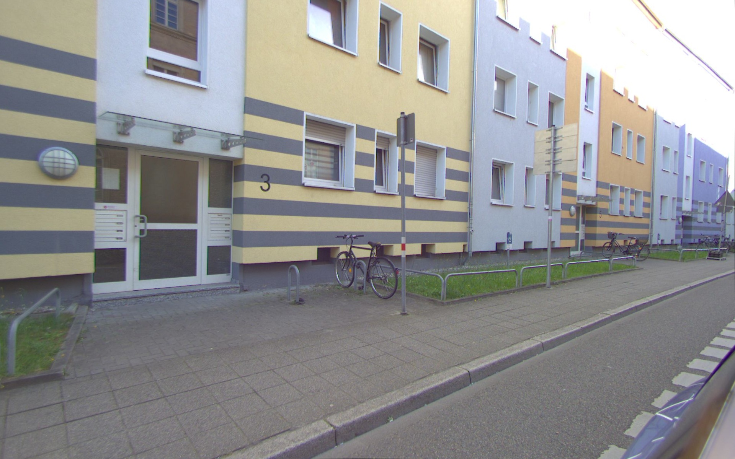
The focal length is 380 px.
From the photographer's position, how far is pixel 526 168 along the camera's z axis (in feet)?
41.8

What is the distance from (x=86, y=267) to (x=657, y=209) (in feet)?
84.2

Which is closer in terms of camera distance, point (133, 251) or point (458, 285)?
point (133, 251)

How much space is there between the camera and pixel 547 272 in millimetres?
9769

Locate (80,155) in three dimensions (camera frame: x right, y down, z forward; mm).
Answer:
(-3716, -890, 5010)

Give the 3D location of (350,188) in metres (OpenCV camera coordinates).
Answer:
(-0.26, -0.75, 8.05)

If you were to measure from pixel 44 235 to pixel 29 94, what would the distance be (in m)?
1.68

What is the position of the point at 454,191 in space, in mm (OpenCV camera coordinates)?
(2540, -901, 10497)

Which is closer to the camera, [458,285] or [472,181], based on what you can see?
[458,285]

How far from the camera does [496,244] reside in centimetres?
1183

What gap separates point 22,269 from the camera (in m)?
4.66

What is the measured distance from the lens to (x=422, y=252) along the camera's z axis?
1031cm

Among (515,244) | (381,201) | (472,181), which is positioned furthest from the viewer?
(515,244)

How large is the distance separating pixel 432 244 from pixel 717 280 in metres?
8.45

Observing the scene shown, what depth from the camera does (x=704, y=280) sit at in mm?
10575

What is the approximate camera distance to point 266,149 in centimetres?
675

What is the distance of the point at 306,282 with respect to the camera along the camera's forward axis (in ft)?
24.8

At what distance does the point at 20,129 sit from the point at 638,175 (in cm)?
2341

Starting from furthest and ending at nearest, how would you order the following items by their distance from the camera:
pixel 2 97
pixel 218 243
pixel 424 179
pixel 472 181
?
pixel 472 181 > pixel 424 179 > pixel 218 243 > pixel 2 97

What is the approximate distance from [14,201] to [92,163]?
0.92 metres

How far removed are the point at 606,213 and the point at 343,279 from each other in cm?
1480

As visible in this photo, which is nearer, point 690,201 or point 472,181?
point 472,181

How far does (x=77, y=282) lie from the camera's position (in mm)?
5155
